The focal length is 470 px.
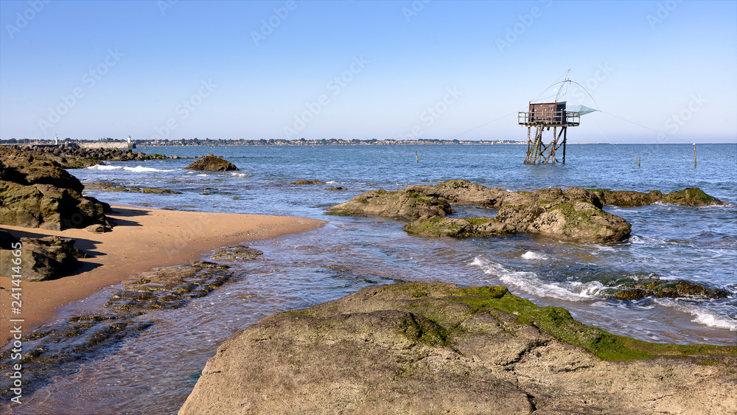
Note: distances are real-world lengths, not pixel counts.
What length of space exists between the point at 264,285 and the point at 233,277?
3.06ft

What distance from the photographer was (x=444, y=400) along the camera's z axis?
148 inches

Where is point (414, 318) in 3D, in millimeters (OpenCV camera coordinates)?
(463, 1112, 4699)

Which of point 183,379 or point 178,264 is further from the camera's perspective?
point 178,264

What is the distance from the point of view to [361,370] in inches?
164

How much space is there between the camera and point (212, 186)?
34250 millimetres

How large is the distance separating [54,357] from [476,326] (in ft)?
17.4

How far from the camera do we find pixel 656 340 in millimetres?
6984

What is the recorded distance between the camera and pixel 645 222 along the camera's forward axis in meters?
19.1

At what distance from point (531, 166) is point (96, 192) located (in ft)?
154

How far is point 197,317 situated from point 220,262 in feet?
12.7

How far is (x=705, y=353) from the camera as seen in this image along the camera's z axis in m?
3.96

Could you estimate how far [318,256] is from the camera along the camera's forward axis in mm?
12320

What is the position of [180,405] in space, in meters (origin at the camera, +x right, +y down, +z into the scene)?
(-1.99, 2.09, 4.93)

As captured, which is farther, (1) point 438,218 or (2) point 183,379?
(1) point 438,218

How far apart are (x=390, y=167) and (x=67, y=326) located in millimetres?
57901

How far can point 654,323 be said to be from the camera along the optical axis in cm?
780

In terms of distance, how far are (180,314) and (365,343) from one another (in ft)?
14.6

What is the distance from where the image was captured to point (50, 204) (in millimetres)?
12391

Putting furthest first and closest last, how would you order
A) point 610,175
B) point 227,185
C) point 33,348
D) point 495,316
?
point 610,175
point 227,185
point 33,348
point 495,316

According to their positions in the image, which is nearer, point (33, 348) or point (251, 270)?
point (33, 348)

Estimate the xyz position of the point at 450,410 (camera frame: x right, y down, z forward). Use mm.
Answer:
(648, 1603, 3682)

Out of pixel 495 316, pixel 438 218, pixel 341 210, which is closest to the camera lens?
pixel 495 316
